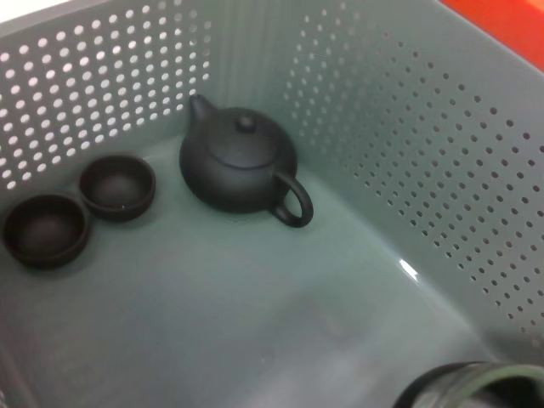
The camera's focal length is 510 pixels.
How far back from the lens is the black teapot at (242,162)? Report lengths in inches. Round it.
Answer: It's about 13 inches away.
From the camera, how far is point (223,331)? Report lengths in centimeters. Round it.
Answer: Close to 31 centimeters.
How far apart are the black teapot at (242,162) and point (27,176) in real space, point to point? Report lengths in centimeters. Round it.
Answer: I get 13 centimeters.
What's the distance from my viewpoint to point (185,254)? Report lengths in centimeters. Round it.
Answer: It's roughly 33 centimeters from the lens.
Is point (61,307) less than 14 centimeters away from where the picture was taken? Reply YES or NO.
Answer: NO
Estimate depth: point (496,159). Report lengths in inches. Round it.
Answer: It's about 11 inches away.
